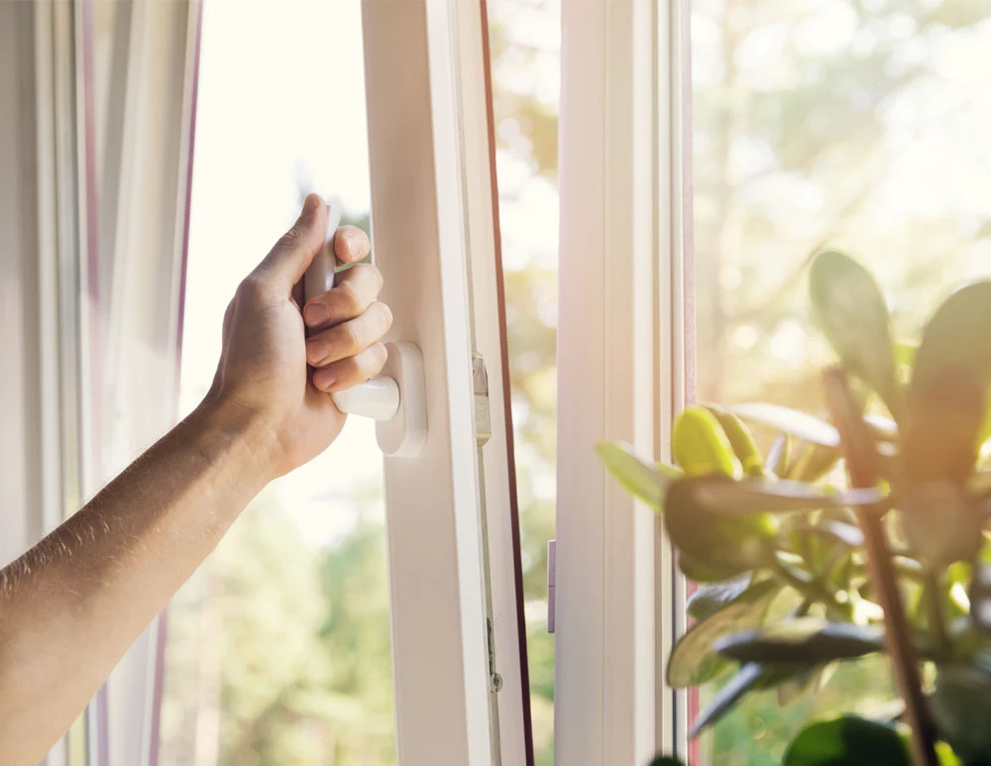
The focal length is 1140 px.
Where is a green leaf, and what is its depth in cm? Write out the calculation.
Location: (775, 496)
Endpoints: (696, 494), (884, 498)
Apparent size = sqrt((884 - 696)**2 + (498 - 494)**2) = 188 px
Actual size ~ 6.3 cm
Depth = focal length * actual size / apparent size = 1140 * 6.3 / 188 = 38.2 cm
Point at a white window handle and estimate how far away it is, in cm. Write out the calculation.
Location: (392, 381)
Endpoints: (327, 208), (414, 456)
Apparent size = sqrt((414 - 327)**2 + (456 - 208)**2) = 263 px
Actual size ~ 15.4 cm
Depth = focal length * actual size / apparent size = 1140 * 15.4 / 263 = 66.8 cm
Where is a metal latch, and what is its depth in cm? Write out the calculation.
Location: (551, 583)
Endpoints: (550, 632), (552, 540)
Apparent size = sqrt((552 - 550)**2 + (632 - 540)**2) = 92 px
Actual size ~ 5.7 cm
Depth = focal length * actual size / apparent size = 1140 * 5.7 / 92 = 70.6 cm
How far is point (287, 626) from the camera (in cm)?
90.8
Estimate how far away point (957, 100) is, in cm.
57.5
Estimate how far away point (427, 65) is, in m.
0.670
